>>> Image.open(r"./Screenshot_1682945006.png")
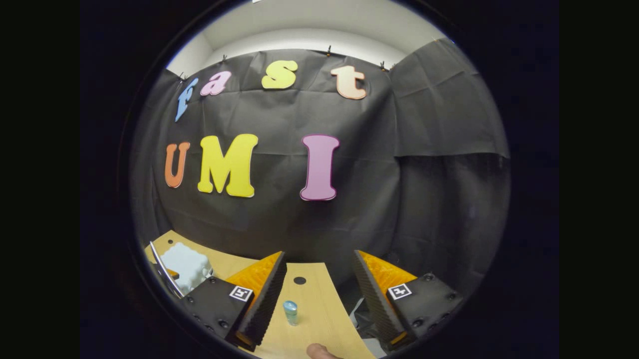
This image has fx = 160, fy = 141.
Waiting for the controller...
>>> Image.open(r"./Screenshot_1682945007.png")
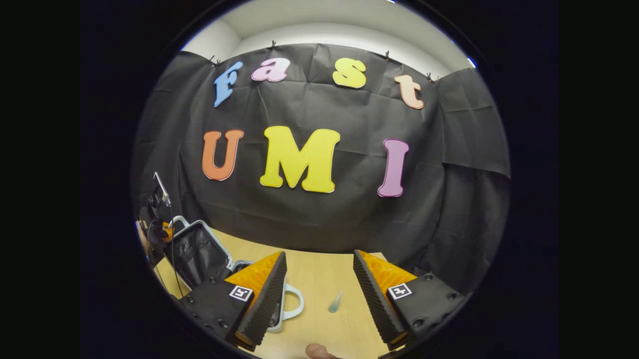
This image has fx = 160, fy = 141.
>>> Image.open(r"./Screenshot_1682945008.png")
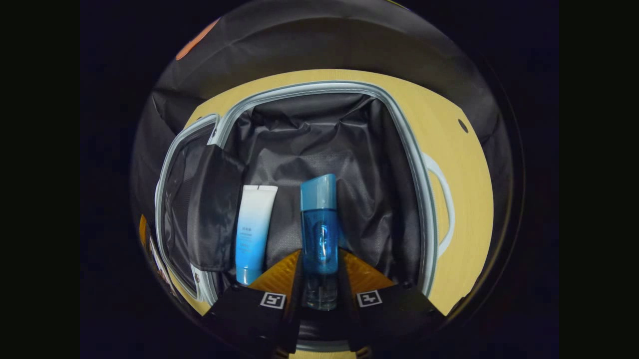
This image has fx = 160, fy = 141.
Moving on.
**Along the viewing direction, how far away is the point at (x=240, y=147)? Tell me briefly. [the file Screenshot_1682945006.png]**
Looks like 65.2 cm.

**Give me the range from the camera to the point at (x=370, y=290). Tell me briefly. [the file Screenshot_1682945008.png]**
Roughly 7.0 cm.

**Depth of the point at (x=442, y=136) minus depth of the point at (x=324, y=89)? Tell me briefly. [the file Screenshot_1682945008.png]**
6.4 cm, approximately.

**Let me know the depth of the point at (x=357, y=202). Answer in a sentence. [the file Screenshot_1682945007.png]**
I'd estimate 73.2 cm.

